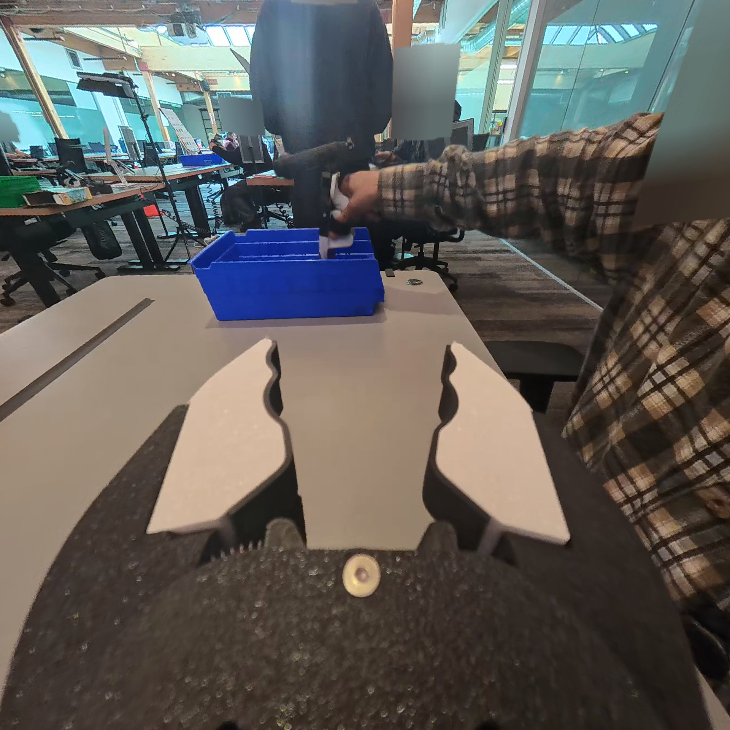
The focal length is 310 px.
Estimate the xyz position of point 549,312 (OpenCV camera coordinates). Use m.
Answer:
(1.308, -0.370, 2.170)

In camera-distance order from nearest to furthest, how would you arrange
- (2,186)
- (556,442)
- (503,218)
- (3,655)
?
1. (556,442)
2. (3,655)
3. (503,218)
4. (2,186)

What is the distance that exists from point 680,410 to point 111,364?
620 millimetres

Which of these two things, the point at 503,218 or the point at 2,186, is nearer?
the point at 503,218

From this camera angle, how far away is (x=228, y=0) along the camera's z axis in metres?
4.62

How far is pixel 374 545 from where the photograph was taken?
228 mm

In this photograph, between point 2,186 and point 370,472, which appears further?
point 2,186

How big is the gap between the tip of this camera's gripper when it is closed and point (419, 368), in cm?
27.4

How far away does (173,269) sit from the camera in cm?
290.7

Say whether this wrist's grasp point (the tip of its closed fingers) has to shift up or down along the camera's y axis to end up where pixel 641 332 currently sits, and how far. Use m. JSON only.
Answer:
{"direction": "up", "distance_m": 0.021}

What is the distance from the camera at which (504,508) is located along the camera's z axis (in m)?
0.06

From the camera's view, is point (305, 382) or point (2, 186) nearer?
point (305, 382)

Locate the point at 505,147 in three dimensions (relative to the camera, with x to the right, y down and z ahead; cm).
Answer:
(19.3, -29.8, 42.0)

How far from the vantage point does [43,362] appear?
16.72 inches

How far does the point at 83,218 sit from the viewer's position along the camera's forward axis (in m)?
1.90

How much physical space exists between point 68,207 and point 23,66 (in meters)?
5.96

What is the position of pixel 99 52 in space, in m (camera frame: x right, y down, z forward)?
(-4.325, -5.093, 4.988)

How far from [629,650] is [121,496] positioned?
0.305 feet

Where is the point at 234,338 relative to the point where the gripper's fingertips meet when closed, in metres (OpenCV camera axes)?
(-0.200, -0.030, 0.327)

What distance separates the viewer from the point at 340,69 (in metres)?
1.12

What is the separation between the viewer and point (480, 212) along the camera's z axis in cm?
45.4

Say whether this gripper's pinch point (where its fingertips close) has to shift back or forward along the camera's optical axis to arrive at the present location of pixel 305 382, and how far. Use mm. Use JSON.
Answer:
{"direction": "forward", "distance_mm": 241}

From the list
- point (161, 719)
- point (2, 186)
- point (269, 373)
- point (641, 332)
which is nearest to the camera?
point (161, 719)

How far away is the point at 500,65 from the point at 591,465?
5.28m

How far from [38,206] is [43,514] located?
2.26 metres

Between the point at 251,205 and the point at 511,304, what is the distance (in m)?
3.45

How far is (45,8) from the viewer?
172.00 inches
